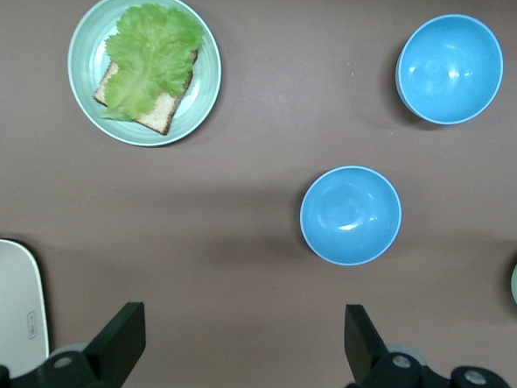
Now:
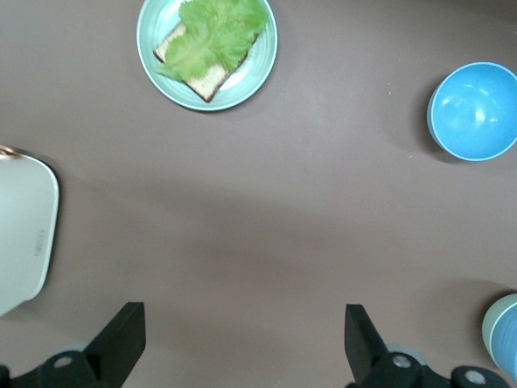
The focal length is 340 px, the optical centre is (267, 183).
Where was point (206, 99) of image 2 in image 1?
[163, 132]
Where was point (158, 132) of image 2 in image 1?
[124, 178]
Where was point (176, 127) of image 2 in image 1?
[140, 168]
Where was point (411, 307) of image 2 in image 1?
[433, 288]
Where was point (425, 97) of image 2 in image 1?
[390, 68]
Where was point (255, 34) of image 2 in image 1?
[194, 51]
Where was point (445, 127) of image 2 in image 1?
[420, 95]
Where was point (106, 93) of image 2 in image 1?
[58, 152]
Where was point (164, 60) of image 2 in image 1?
[106, 104]
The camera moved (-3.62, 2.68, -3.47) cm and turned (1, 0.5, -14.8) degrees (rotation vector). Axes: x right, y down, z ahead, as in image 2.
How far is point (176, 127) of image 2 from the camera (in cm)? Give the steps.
Same point in image 1: (140, 168)
Lens distortion: small
Without the rotation = (140, 168) rotated by (-1, -0.5, 14.8) degrees = (144, 141)
Shift in x = 144 − 176 = -32 px
Pixels from centre = 144 − 267 = -123 px
Depth = (focal length × move right − pixels from centre × move ahead) / shift = (340 × (-3.62) − (-123) × (-3.47)) / (-32) = (-1230.8 − 426.81) / (-32) = -1657.61 / (-32) = 51.8 cm
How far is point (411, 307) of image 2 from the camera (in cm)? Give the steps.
Same point in image 1: (433, 288)
Lens distortion: small
Without the rotation = (433, 288) rotated by (-1, -0.5, 14.8) degrees = (397, 333)
Shift in y = 333 − 307 = 26 px
Pixels from centre = 333 − 183 = 150 px
Depth = (focal length × move down − pixels from centre × move ahead) / shift = (340 × 2.68 − 150 × (-3.47)) / 26 = (911.2 − (-520.5)) / 26 = 1431.7 / 26 = 55.1 cm
